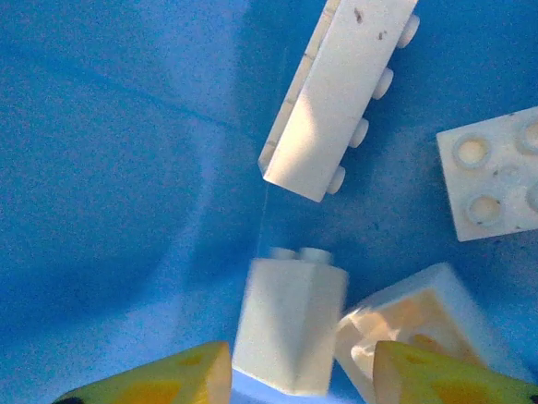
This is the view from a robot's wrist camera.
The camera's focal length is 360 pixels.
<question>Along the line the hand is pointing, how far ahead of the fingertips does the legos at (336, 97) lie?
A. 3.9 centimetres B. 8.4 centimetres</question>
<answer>A</answer>
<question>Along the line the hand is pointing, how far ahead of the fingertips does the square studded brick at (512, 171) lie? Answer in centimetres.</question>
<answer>2.4 centimetres</answer>
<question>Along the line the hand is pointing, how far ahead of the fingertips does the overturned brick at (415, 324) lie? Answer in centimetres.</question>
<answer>0.7 centimetres</answer>
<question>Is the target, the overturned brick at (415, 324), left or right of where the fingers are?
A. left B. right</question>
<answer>B</answer>
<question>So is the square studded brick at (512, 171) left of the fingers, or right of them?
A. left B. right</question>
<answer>B</answer>
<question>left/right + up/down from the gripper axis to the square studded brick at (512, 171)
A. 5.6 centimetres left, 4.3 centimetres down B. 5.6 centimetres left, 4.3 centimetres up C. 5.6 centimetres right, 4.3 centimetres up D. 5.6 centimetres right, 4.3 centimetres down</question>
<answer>C</answer>
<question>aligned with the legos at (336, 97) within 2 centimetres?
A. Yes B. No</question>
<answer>B</answer>
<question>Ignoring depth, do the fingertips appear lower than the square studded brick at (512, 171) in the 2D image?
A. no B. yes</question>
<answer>B</answer>
